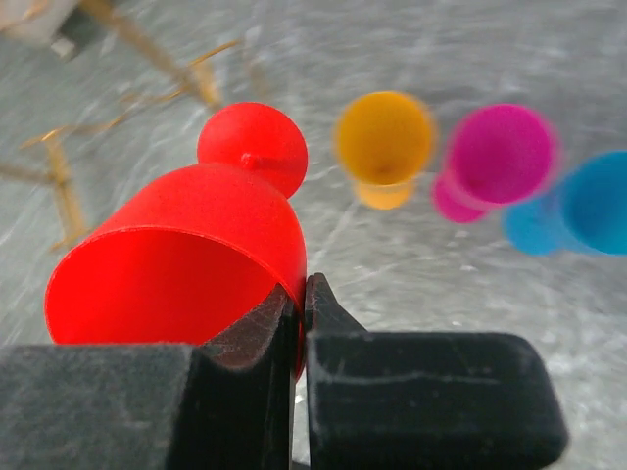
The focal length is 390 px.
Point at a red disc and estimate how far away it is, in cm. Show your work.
Pixel: (249, 136)
Edge pixels: (207, 123), (307, 163)
Size in the image = √((307 - 207)² + (163 - 123)²) = 108 px
True size ≈ 7.1 cm
Distance from the camera = focal length · true size / size in the image = 390 · 7.1 / 108 = 25.6 cm
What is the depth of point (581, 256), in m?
0.441
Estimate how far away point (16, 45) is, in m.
0.599
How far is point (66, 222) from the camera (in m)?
0.557
